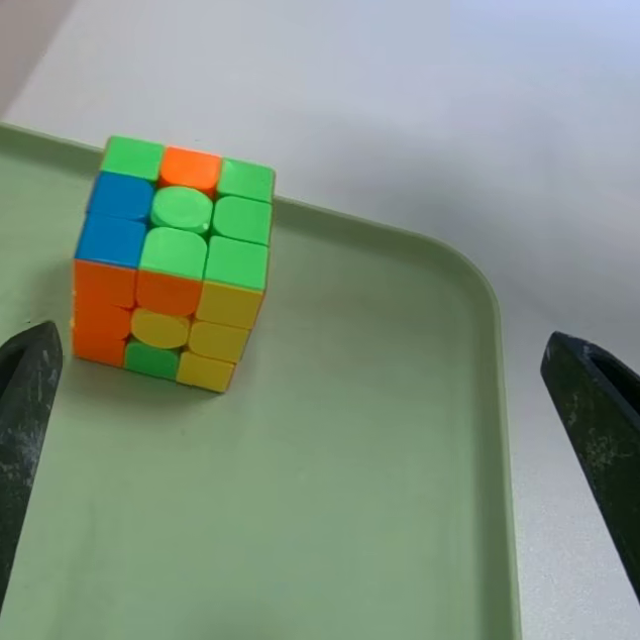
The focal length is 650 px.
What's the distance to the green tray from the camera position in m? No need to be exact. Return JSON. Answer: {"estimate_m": 0.20}
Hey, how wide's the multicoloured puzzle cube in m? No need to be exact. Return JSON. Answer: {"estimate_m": 0.05}
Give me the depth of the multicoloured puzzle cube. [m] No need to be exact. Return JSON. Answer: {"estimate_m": 0.19}
